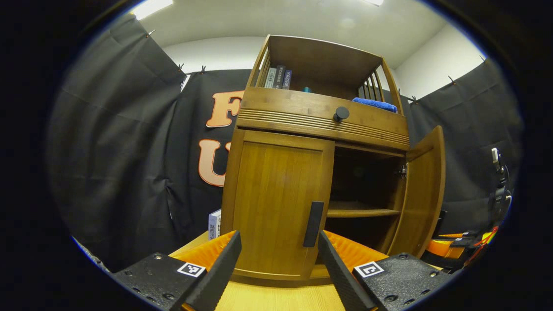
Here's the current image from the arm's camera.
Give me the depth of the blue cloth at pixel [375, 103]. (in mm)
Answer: 433 mm.
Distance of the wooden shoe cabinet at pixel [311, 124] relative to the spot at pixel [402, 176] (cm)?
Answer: About 35.8 cm apart.
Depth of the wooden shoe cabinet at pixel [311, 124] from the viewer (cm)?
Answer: Around 40.5 cm.
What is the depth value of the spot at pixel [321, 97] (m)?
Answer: The depth is 0.422 m.
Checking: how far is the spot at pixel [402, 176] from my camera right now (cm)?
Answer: 38.9 cm, roughly.
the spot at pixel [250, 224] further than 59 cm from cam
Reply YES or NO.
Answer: NO
